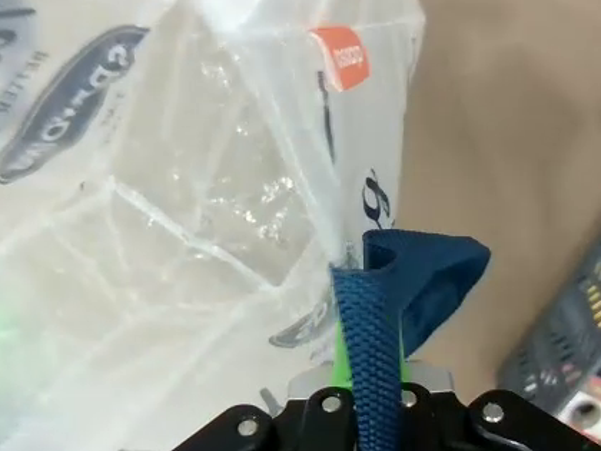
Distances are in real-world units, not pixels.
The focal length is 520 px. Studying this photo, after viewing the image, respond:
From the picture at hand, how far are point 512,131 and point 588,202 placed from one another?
80mm

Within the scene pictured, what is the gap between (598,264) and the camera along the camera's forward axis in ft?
1.05

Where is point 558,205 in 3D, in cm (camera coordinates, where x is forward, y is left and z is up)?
(35.2, -19.1, 1.4)

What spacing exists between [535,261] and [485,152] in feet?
0.30

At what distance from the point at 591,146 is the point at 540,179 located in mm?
47

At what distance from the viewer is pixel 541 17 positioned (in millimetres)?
321

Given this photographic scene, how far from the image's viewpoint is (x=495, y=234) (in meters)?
0.37

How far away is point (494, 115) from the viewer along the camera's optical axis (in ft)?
1.14

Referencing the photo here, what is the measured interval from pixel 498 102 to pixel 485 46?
0.135ft

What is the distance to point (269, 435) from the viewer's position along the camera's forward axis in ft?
0.32

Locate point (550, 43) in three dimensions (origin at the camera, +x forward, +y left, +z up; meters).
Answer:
(0.325, -0.177, 0.129)

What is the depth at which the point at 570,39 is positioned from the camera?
1.050 ft

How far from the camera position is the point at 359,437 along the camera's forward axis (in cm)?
9.8

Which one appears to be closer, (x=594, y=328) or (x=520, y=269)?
(x=594, y=328)

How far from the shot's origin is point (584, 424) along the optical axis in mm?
333

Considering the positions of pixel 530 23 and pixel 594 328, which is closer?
pixel 594 328

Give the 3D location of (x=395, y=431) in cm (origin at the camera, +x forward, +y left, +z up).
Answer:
(9.7, -1.9, -4.1)

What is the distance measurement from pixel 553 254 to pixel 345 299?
0.31 metres

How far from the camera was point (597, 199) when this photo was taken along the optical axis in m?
0.34
